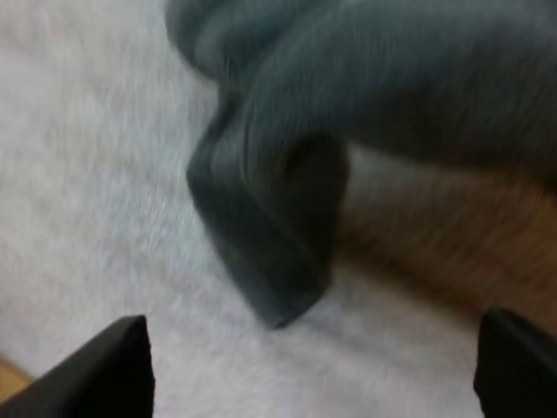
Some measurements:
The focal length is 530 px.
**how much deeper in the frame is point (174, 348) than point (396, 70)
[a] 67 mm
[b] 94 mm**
[b] 94 mm

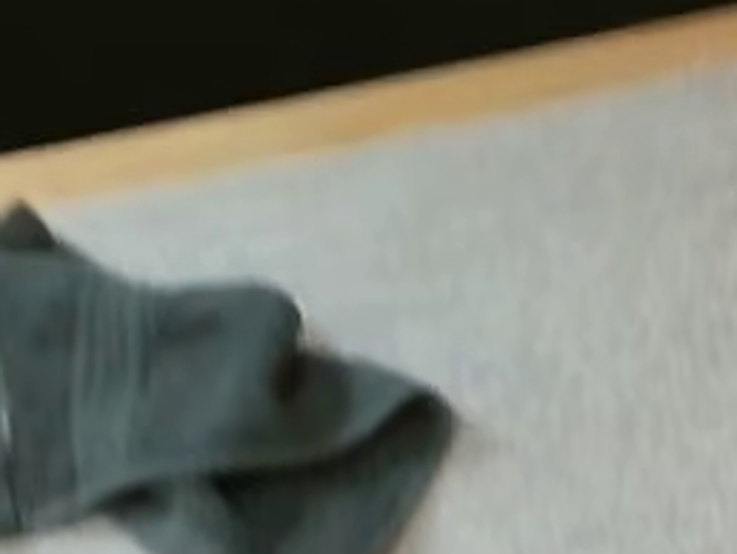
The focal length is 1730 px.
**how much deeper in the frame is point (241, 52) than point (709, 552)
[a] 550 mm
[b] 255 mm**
[a] 550 mm

